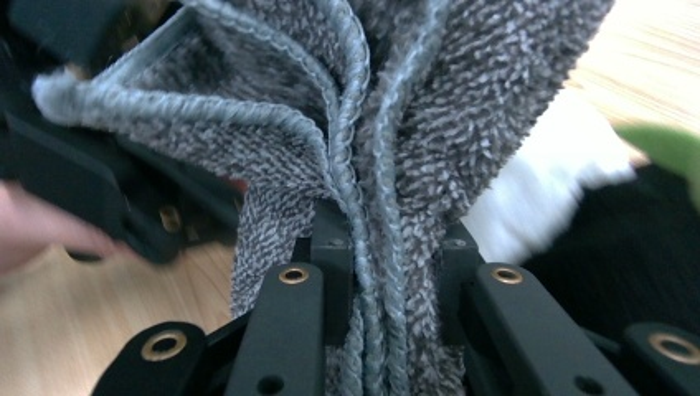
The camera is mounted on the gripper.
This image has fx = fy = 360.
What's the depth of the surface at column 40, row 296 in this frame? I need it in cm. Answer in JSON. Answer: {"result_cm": 23.0}
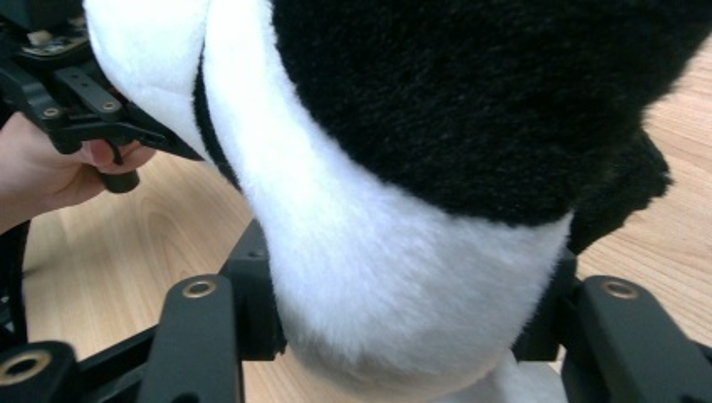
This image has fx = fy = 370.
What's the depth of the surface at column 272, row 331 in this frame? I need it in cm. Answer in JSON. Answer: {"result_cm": 7.7}
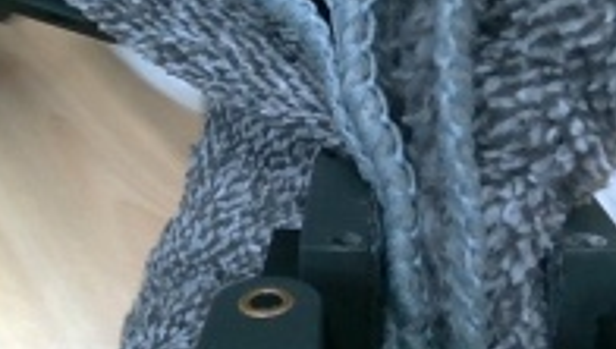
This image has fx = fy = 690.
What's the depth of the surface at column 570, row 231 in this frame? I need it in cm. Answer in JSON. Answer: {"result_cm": 7.6}
